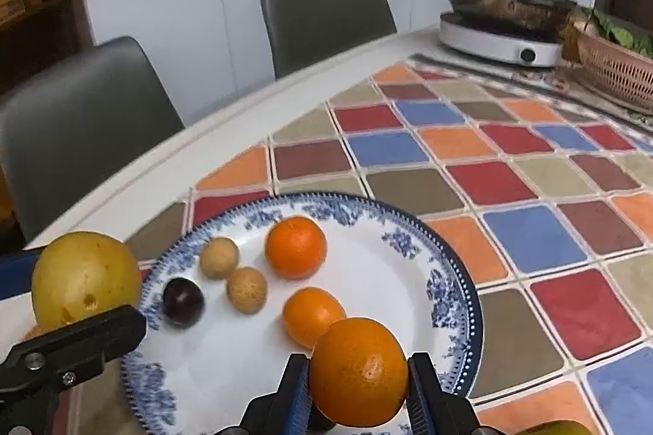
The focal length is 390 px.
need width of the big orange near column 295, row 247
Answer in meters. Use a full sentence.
A gripper closing on the big orange near column 295, row 247 needs an opening of about 0.039m.
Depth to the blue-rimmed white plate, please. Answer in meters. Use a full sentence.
The range from the camera to the blue-rimmed white plate is 0.193m.
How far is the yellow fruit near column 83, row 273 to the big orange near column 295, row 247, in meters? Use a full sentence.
The yellow fruit near column 83, row 273 and the big orange near column 295, row 247 sit about 0.134m from each other.
